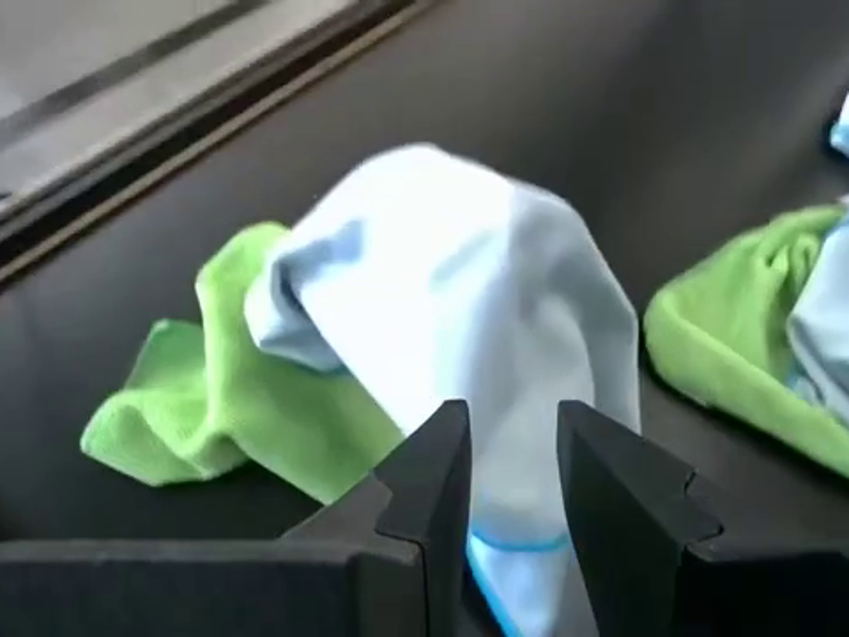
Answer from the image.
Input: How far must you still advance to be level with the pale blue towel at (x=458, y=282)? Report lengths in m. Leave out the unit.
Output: 0.106
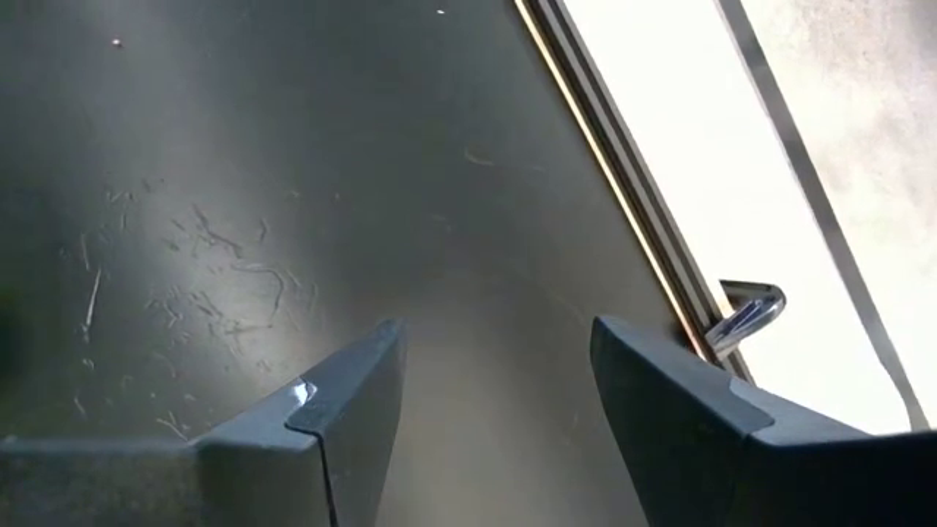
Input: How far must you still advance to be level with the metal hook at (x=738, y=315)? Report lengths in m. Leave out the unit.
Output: 0.240
